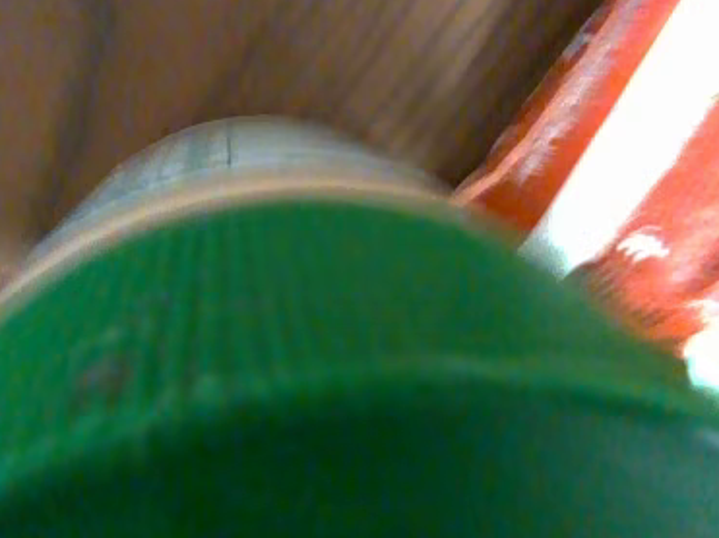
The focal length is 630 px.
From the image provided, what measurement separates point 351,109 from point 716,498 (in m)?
0.080

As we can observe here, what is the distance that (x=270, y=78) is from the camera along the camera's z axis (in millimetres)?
107

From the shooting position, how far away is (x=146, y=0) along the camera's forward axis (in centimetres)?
9.9

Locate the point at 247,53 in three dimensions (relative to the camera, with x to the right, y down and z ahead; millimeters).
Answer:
(-19, -37, 105)

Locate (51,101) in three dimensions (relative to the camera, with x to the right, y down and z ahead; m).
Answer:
(-0.051, -0.028, 0.102)

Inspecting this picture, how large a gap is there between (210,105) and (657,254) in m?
0.087

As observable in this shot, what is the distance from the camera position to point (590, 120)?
11.1cm

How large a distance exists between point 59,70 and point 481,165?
0.248ft

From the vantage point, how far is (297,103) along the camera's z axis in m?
0.109

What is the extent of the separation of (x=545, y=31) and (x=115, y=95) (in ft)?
0.250

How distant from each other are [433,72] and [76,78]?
0.061 metres

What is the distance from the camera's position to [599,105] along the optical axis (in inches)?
4.35

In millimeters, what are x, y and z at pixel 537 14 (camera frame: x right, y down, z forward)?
(31, -45, 112)

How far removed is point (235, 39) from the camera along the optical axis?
0.104 meters

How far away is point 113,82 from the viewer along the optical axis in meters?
0.103

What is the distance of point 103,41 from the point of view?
0.099 m

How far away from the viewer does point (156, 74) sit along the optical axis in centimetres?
10.4
